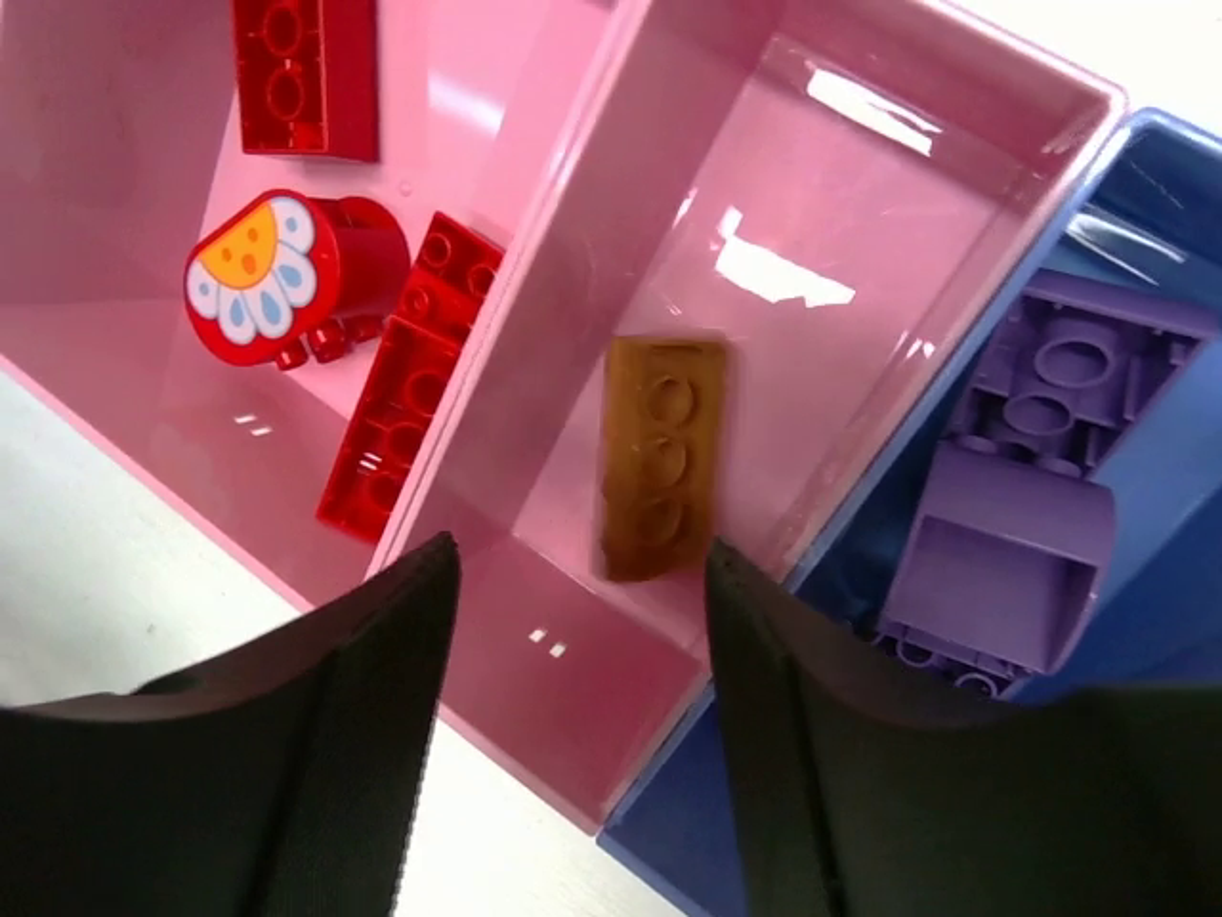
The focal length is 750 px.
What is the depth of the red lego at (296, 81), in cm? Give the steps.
True size ≈ 3.8 cm
Edge pixels: (237, 81), (375, 81)
Size in pixels = 375 − 237 = 138 px
Depth = focal length × true size ÷ size in pixels = 750 × 3.8 ÷ 138 = 20.7 cm
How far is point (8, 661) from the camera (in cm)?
37.2
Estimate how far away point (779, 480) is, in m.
0.203
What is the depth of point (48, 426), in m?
0.316
